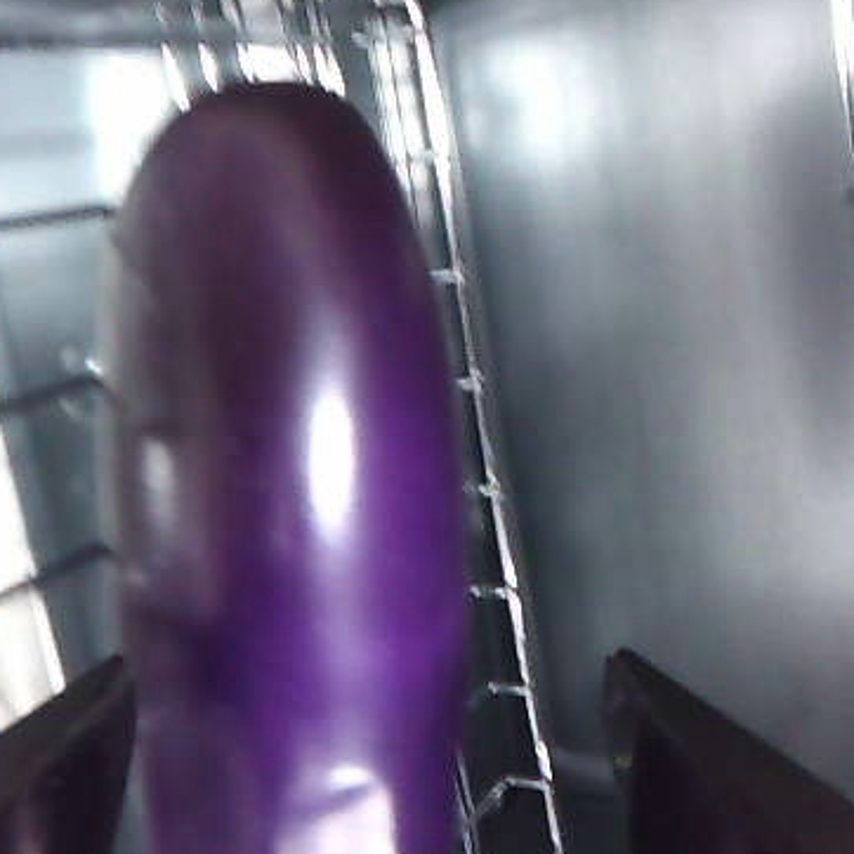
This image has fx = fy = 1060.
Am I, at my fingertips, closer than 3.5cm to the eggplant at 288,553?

Yes

